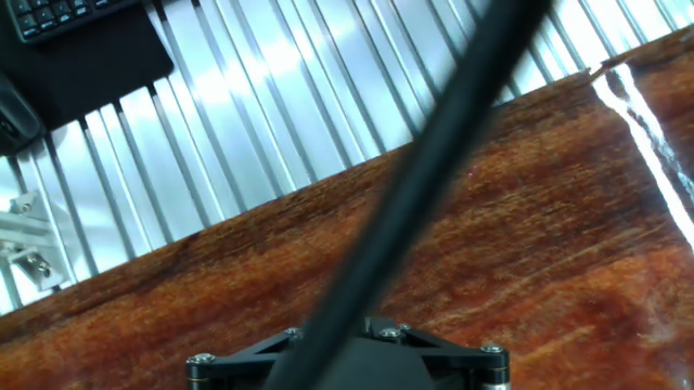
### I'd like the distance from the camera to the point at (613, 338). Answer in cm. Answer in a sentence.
It's 49.2 cm away.

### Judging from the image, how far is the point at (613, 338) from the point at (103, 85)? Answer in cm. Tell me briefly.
Best guess: 59.2 cm.

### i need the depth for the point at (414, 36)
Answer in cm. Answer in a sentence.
It's roughly 54.9 cm from the lens.

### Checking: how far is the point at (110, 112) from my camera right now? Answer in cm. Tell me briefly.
Approximately 52.9 cm.

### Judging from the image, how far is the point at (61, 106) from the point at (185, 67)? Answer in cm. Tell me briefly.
About 13.7 cm apart.

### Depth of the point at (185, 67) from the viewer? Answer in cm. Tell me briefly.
53.8 cm.

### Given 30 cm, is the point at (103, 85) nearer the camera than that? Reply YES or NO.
NO

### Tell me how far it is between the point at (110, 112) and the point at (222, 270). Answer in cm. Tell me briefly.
Approximately 21.2 cm.

